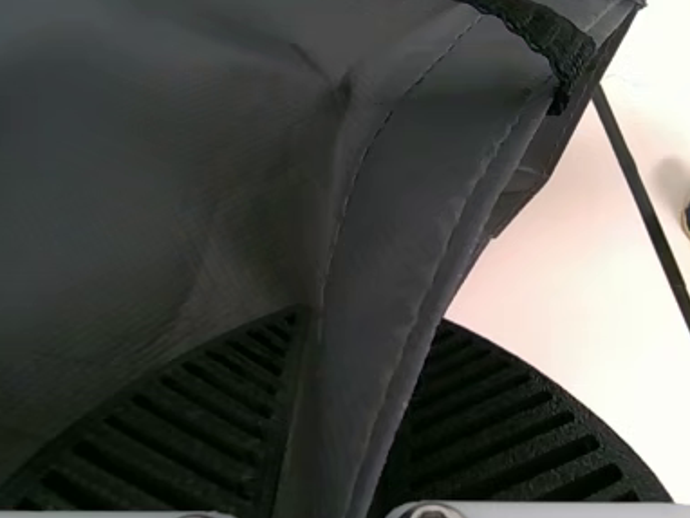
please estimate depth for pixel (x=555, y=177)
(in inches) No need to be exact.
It's roughly 19in from the lens.
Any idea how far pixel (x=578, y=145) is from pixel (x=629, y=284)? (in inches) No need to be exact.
The distance is about 4in.
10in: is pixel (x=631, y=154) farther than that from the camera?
Yep
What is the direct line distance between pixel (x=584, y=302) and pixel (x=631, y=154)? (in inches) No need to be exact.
Close to 6in.
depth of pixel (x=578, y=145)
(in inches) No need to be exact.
That's 20in.
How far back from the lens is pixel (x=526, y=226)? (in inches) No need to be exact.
Somewhere near 18in.
